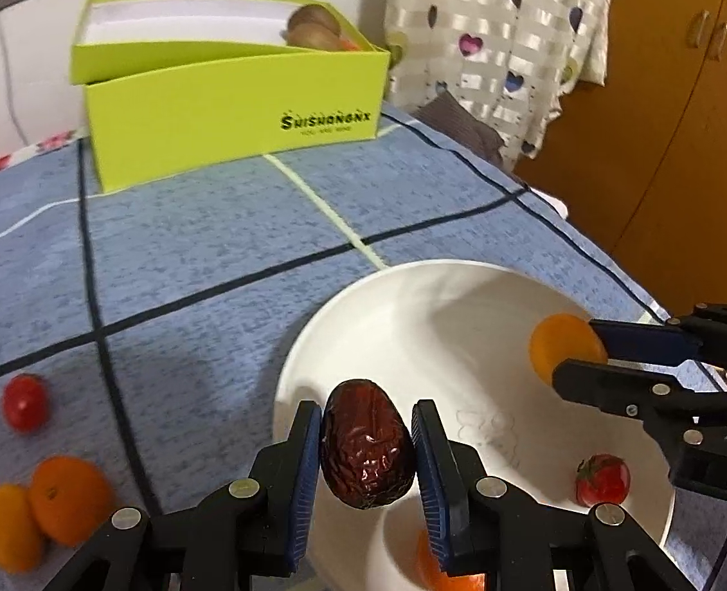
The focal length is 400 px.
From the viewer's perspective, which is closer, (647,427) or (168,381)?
(647,427)

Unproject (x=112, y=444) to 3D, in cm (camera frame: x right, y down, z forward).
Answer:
(-11.1, 6.4, 14.0)

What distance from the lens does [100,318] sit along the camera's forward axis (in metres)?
0.184

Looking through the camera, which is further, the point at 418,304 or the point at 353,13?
the point at 353,13

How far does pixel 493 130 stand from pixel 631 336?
0.650 metres

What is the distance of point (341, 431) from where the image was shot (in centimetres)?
10.6

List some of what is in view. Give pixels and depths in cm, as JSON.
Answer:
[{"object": "blue checked bench", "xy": [187, 257], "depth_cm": 22.7}, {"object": "wrinkly dried red date", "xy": [364, 444], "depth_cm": 10.3}]

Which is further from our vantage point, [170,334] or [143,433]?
[170,334]

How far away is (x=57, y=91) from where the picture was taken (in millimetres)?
375

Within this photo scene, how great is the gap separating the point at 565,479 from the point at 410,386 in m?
0.089

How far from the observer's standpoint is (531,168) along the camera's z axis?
0.967m

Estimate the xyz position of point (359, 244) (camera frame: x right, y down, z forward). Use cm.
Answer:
(-0.3, -3.3, 25.7)

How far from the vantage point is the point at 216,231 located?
9.71 inches

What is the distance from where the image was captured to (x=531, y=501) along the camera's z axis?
0.070 meters

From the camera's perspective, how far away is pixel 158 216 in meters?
0.252

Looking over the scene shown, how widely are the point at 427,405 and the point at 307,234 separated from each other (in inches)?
6.72

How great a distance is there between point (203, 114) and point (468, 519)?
1.039 feet

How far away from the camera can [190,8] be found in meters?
0.303
